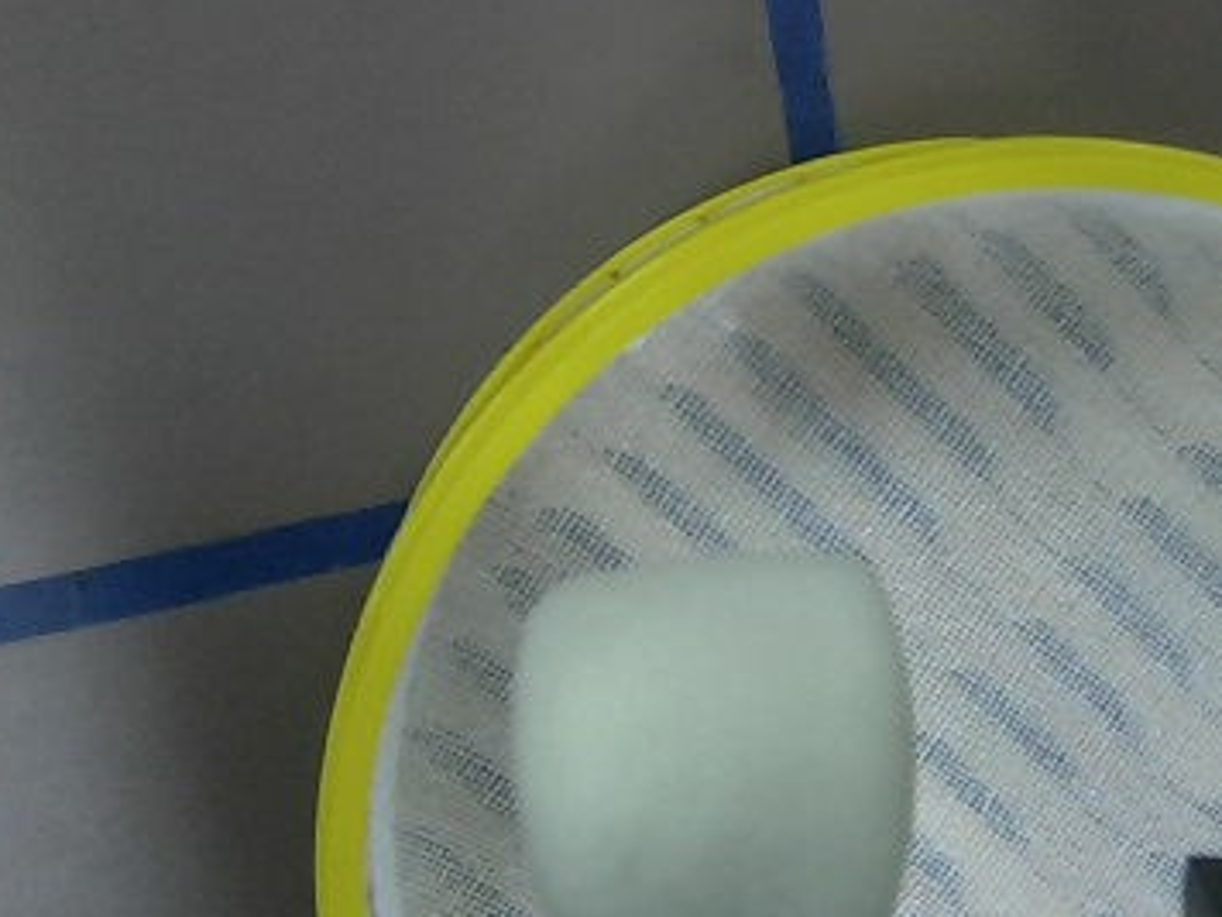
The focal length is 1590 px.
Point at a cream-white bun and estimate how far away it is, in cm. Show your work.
Pixel: (712, 784)
Edges: (533, 875), (901, 875)
Size in pixels = 901 - 533 = 368 px
Real size: about 3.4 cm
Depth = focal length * real size / size in pixels = 1590 * 3.4 / 368 = 14.7 cm
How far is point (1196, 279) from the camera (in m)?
0.267
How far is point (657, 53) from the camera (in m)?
0.283
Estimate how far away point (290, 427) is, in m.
0.280
